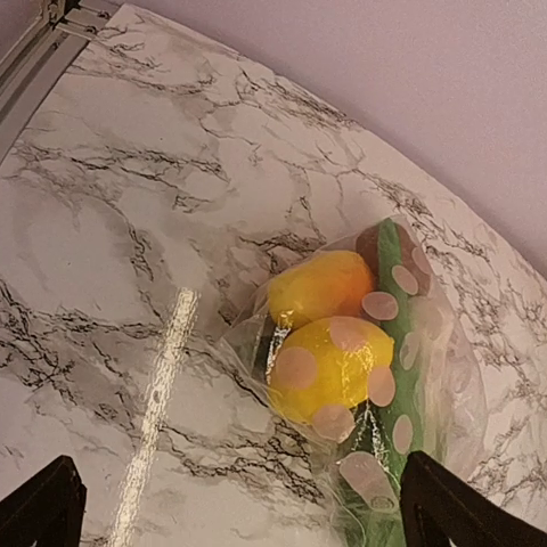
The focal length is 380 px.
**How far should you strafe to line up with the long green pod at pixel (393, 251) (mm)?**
Right 127 mm.

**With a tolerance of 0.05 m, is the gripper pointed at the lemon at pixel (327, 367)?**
Nope.

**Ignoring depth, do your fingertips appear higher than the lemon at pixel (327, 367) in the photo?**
Nope.

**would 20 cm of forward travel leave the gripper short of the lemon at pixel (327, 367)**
Nope.

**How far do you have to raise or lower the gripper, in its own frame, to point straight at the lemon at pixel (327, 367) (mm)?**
Down 52 mm.

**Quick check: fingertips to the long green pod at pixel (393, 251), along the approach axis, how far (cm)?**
~21.9 cm.

